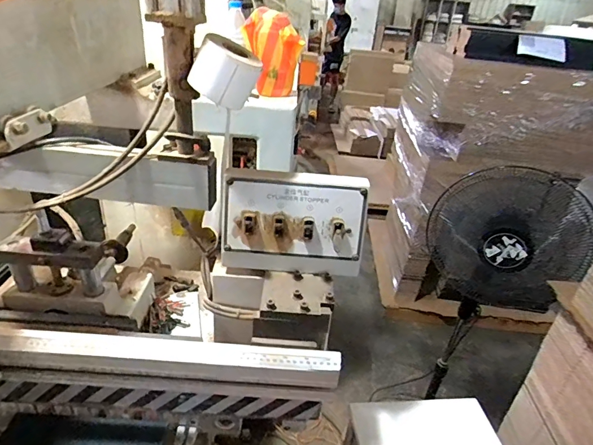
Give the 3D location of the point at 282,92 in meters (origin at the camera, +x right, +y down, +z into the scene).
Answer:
(-0.039, -0.355, 1.097)

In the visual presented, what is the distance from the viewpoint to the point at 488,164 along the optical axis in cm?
199.6

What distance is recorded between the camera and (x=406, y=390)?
195.8 cm

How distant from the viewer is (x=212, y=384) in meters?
0.612

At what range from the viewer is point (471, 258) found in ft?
3.861

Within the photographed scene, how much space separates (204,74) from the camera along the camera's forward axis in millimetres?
535

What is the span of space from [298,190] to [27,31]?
51.4cm

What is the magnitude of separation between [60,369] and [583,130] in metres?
2.362

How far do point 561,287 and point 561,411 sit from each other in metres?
0.295

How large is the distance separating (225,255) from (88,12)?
60.9 cm

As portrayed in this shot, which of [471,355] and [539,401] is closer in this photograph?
[539,401]

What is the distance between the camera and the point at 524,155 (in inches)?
81.50

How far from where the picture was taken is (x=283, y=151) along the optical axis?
109.7 centimetres

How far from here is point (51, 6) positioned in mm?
709

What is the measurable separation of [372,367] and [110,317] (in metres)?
1.495

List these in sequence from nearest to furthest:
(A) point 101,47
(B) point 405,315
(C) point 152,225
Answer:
1. (A) point 101,47
2. (C) point 152,225
3. (B) point 405,315

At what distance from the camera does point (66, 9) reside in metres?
0.755

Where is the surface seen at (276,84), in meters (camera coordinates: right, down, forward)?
(-0.054, -0.371, 1.085)

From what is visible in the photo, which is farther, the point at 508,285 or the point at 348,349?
the point at 348,349

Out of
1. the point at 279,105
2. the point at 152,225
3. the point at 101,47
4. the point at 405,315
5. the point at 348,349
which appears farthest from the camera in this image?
the point at 405,315

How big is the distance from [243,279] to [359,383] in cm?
151.9

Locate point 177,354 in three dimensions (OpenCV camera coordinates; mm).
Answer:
(-176, 195, 594)

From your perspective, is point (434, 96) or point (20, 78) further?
point (434, 96)
